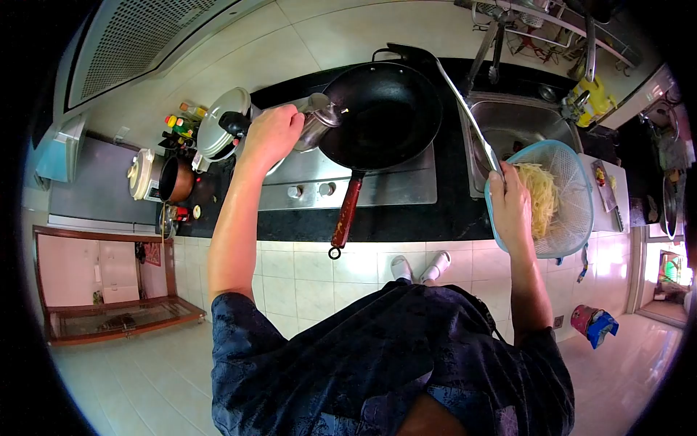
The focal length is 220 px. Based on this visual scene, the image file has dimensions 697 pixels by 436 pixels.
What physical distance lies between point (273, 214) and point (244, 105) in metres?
0.372

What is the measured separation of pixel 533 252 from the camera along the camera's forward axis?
0.921 ft

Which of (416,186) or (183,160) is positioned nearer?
(416,186)

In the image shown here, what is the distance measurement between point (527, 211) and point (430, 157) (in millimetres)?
385

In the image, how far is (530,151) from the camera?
1.419ft

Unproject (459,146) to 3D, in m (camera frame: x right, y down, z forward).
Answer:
(0.295, -0.216, 0.604)

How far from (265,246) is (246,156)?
1434mm

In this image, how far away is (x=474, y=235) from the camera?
1.910 feet

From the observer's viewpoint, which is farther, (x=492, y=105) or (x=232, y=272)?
(x=492, y=105)

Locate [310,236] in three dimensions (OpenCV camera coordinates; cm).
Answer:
(-16.3, 5.8, 69.7)

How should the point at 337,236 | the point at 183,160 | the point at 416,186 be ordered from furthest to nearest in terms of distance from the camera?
the point at 183,160
the point at 416,186
the point at 337,236

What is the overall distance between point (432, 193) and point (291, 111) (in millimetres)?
439

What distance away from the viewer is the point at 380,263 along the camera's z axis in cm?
141.3

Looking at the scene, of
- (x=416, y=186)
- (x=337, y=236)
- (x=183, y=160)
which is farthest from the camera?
(x=183, y=160)

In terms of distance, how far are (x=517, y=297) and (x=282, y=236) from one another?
0.681 meters

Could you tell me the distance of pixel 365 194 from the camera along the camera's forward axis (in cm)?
65.8

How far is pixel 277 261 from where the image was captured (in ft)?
5.016

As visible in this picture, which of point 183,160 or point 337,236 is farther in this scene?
point 183,160

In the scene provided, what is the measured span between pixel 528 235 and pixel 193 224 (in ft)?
4.088

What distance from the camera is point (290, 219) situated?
706 mm

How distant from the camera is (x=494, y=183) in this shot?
0.995 feet

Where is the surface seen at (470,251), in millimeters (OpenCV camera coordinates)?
(647, 198, 1205)

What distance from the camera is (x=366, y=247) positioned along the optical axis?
1.478m
